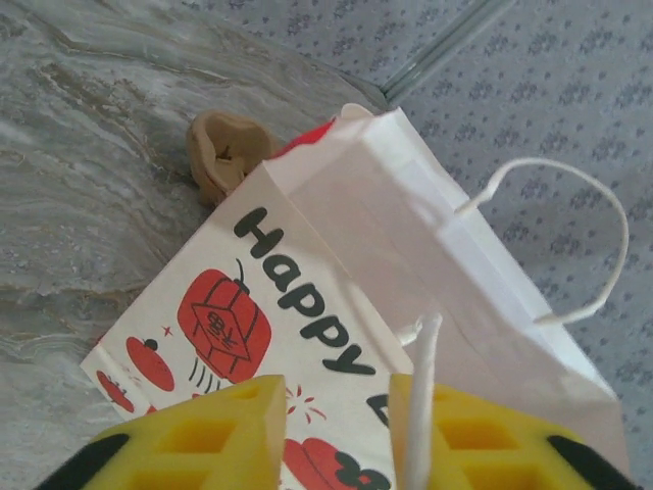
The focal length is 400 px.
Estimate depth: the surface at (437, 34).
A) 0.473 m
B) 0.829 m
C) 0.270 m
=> B) 0.829 m
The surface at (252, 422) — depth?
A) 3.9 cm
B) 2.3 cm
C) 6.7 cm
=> C) 6.7 cm
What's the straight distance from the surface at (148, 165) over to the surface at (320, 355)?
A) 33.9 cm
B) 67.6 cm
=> A) 33.9 cm
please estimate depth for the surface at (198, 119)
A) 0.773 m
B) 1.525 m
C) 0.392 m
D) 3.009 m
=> C) 0.392 m
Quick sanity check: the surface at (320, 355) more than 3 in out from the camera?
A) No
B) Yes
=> B) Yes
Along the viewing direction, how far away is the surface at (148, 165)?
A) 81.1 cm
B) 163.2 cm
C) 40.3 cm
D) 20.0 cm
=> C) 40.3 cm
